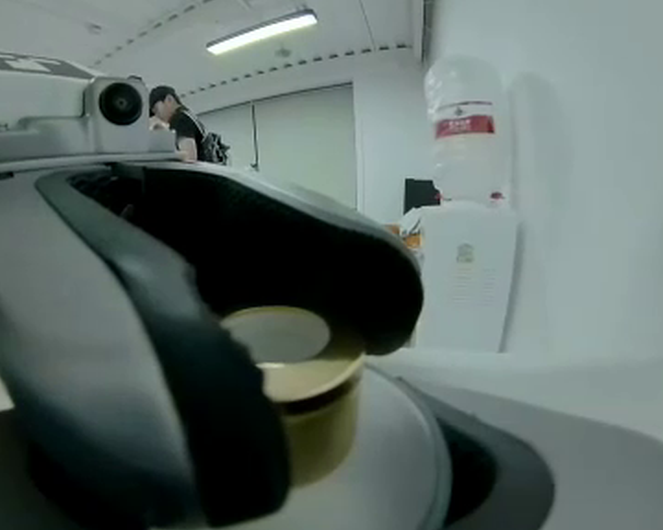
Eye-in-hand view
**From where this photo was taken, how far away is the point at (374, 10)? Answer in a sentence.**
In camera coordinates, the point at (374, 10) has a depth of 237.4 cm.

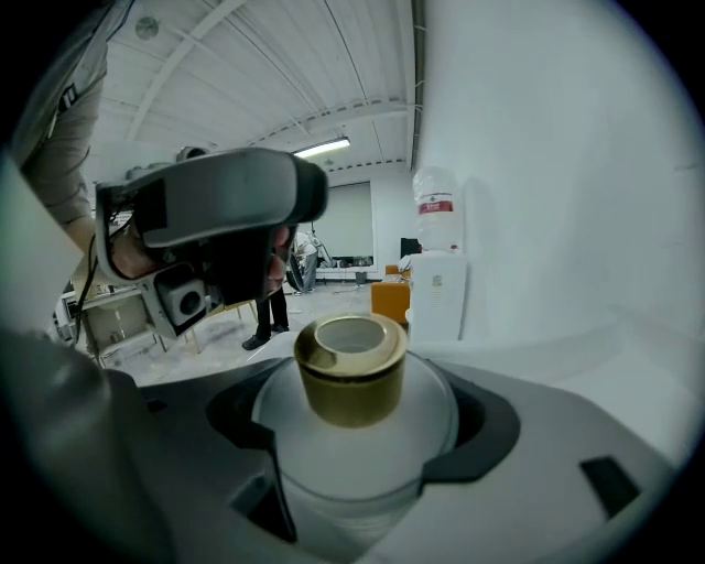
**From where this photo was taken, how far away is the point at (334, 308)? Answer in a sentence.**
In camera coordinates, the point at (334, 308) has a depth of 268.9 cm.

